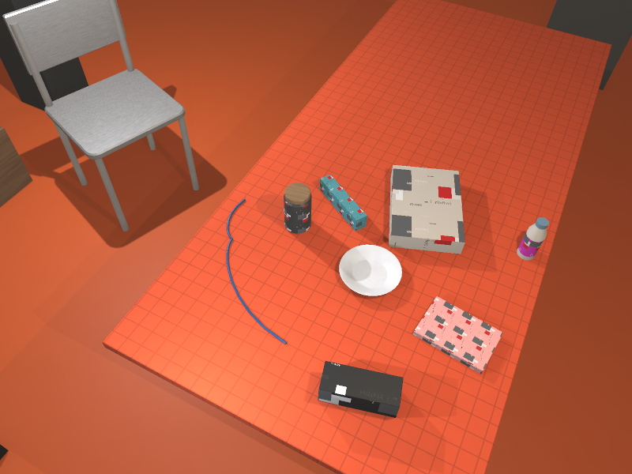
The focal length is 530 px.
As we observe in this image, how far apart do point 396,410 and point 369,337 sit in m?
0.204

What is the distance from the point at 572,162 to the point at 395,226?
686 mm

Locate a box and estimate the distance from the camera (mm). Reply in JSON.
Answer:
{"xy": [343, 202], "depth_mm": 1495}

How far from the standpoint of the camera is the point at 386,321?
1.314 m

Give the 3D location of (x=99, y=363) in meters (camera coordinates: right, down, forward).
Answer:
(-0.805, 0.471, 1.976)

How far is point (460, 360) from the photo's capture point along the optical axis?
1.245 meters

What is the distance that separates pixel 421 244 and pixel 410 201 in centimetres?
13.8

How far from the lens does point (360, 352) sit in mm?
1258

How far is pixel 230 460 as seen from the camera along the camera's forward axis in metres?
1.772

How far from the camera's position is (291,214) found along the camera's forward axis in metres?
1.419

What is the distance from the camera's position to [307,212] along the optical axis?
1.426 metres

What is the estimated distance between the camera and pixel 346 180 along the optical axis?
161.9 cm

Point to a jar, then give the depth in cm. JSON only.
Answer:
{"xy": [297, 208], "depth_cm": 139.3}

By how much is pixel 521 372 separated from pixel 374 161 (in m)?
1.001

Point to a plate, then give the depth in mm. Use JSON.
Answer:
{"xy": [370, 270], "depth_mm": 1404}

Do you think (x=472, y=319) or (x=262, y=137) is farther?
(x=262, y=137)

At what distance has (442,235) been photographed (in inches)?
56.11

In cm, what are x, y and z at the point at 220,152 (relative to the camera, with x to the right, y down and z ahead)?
(-48.6, -43.4, 271.8)

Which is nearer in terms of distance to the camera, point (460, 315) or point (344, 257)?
point (460, 315)

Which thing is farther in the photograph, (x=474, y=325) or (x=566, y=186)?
(x=566, y=186)
